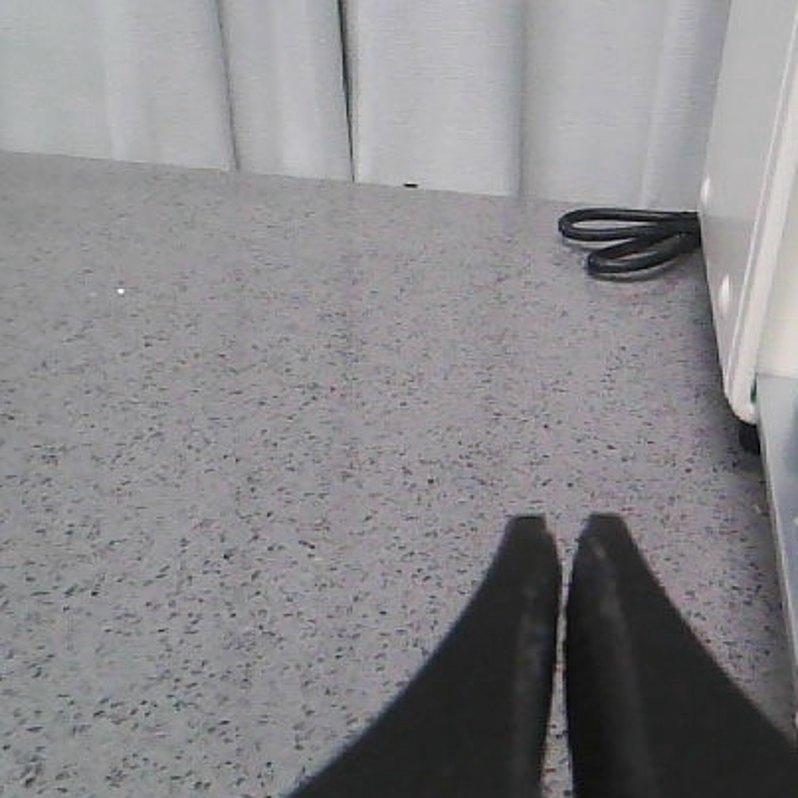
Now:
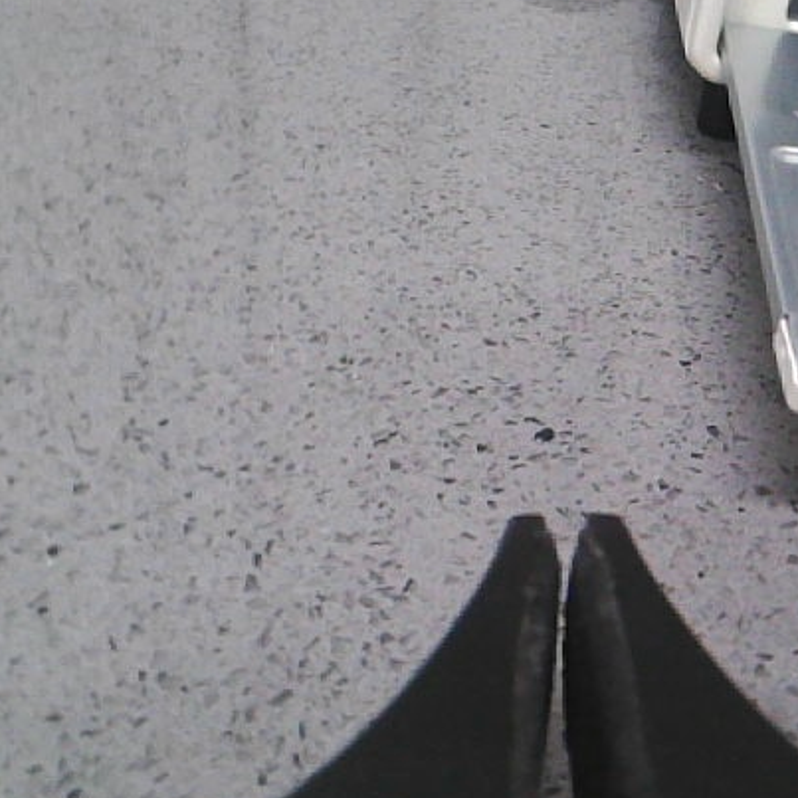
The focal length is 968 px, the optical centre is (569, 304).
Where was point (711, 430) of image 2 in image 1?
hidden
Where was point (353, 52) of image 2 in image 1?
[449, 373]
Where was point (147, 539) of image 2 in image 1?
out of view
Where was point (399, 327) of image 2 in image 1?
hidden
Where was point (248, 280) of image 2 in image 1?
[376, 623]
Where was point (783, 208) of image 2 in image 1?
out of view
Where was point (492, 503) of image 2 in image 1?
out of view
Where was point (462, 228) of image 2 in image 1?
hidden
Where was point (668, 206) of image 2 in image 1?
[714, 532]
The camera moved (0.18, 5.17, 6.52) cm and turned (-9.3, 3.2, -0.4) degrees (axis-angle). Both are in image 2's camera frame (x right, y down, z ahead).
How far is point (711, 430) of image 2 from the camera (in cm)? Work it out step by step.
Same point in image 1: hidden, so can't triangulate
Depth by eye ≈ 20.1 cm
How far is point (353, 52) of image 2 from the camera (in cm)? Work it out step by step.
Same point in image 1: (449, 373)
Lens distortion: small
Corrected for the turn = (449, 373) rotated by (9.3, -3.2, 0.4) degrees = (393, 214)
Shift in y = 214 − 52 = 162 px
Pixels from centre = 214 − 304 = -90 px
Depth = (focal length × move down − pixels from centre × move ahead) / shift = (968 × 5.17 − (-90) × 6.52) / 162 = (5004.56 − (-586.8)) / 162 = 5591.36 / 162 = 34.5 cm
